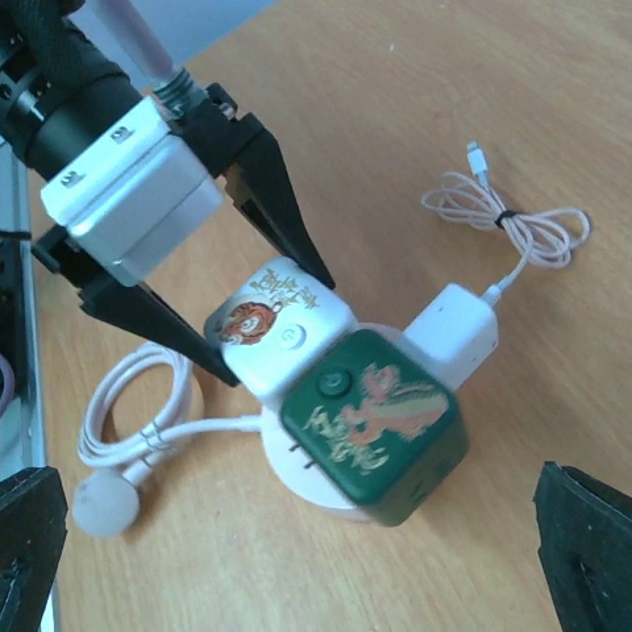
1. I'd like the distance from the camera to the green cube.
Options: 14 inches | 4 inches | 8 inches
8 inches
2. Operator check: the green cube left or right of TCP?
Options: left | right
right
